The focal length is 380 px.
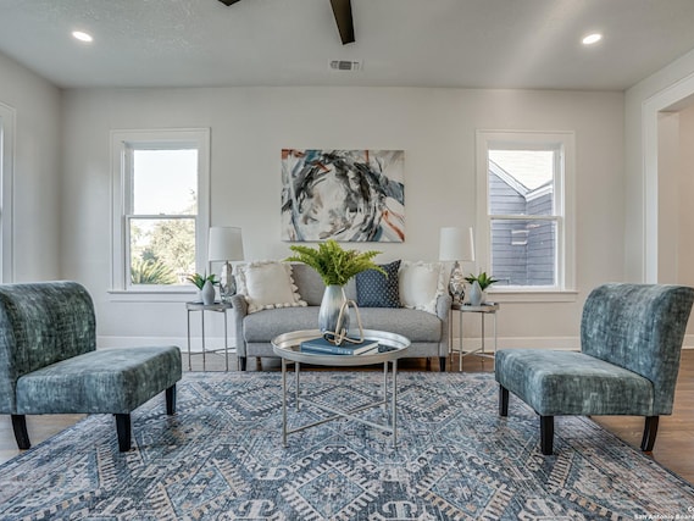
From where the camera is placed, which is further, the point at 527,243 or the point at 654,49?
the point at 527,243

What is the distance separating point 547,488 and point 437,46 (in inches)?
126

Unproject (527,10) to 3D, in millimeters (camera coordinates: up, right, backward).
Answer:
(1787, 1291, -2709)

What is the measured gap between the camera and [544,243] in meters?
4.10

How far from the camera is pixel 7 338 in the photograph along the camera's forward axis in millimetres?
1808

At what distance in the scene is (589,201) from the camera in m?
4.03

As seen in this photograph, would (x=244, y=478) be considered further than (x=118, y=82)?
No

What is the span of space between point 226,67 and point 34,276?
9.00 ft

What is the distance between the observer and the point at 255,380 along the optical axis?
293 centimetres

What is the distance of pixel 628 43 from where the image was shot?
3.14 meters

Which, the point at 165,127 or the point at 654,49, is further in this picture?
the point at 165,127

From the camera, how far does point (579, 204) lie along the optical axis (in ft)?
13.2

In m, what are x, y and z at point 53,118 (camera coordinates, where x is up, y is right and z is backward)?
(1.46, -3.04, -3.94)

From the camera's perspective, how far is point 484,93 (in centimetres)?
400

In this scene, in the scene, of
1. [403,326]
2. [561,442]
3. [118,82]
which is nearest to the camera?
[561,442]

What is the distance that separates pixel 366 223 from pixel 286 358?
232cm

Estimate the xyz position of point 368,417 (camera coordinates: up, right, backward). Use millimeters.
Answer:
(-908, 127, -2189)

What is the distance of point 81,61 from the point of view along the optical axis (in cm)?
347

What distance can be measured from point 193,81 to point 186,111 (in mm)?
326

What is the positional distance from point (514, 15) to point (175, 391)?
3.45 m

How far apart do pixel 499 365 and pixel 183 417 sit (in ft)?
6.18

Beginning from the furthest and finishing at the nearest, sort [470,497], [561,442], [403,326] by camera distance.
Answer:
[403,326], [561,442], [470,497]

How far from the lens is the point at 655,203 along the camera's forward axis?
3.61 metres
